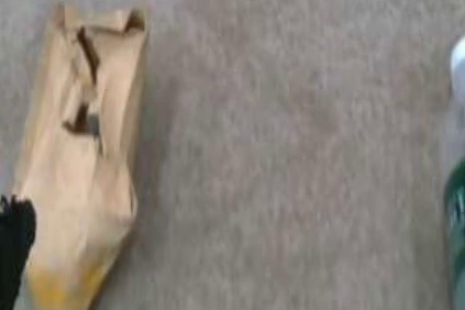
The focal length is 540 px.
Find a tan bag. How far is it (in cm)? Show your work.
Position in the image: (79, 136)
Edges: (16, 170), (132, 177)
Size in pixels = sqrt((132 - 16)^2 + (177 - 170)^2) = 116 px
Actual size ≈ 7.3 cm
Distance = focal length * actual size / size in pixels = 540 * 7.3 / 116 = 34.0 cm
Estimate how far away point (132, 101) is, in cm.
35.5
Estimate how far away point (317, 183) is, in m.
0.36
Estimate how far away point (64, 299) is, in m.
0.32
